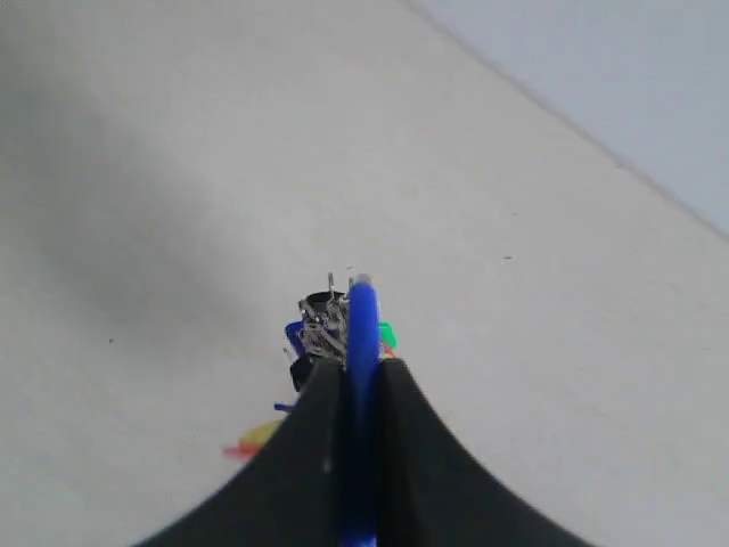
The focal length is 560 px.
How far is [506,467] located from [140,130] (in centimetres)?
28.3

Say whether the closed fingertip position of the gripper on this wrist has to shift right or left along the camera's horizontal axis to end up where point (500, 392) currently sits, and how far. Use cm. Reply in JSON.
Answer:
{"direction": "right", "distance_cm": 8.2}

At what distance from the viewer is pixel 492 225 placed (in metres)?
0.358

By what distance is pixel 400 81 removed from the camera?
36.8 centimetres

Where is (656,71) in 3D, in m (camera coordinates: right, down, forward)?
(0.181, -0.110, 0.349)

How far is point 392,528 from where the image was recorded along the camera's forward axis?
7.3cm

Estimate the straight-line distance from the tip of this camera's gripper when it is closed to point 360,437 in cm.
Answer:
1.8

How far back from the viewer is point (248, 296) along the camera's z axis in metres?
0.314

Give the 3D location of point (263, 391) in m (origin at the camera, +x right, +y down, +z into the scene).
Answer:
(-0.053, 0.076, 0.303)

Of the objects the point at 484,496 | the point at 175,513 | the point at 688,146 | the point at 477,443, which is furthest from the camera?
the point at 688,146

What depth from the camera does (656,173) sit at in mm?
381

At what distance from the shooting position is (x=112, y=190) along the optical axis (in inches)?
12.25

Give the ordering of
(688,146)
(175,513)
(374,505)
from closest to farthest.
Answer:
(374,505) < (175,513) < (688,146)

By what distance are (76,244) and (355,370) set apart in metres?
0.245

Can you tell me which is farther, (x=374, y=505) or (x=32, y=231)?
(x=32, y=231)

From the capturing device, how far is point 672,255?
382mm

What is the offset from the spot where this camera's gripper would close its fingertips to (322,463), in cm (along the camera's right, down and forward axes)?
(-0.5, -0.3, -4.3)

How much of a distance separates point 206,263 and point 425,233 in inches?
5.17

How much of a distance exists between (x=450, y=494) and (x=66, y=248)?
11.22 inches

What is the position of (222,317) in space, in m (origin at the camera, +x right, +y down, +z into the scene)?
(-0.077, 0.037, 0.308)

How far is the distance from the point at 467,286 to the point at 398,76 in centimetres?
14.4

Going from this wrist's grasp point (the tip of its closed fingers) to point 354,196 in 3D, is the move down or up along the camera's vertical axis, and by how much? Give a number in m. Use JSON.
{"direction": "up", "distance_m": 0.065}

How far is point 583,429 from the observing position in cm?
33.7

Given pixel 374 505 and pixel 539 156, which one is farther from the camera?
pixel 539 156

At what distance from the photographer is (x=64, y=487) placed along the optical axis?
0.273m

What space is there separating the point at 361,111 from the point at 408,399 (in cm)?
28.4

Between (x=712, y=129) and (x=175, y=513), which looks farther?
(x=712, y=129)
